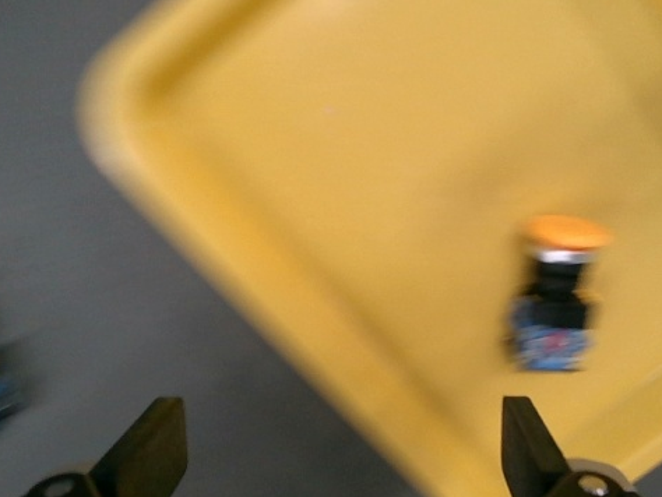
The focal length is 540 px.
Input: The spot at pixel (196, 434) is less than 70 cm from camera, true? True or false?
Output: true
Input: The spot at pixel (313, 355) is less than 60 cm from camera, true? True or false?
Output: true
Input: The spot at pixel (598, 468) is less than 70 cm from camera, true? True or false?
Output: true
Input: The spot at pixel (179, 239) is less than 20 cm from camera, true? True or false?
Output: false
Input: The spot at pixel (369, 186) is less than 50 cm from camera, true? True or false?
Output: true
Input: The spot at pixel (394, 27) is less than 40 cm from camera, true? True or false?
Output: true
